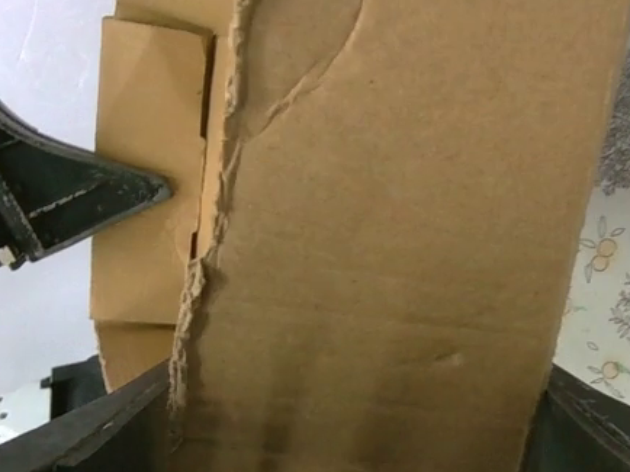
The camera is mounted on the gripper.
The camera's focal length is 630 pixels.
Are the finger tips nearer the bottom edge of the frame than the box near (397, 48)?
yes
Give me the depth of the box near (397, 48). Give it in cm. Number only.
9.1
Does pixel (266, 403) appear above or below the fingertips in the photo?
below
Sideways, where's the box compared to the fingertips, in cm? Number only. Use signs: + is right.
0.6
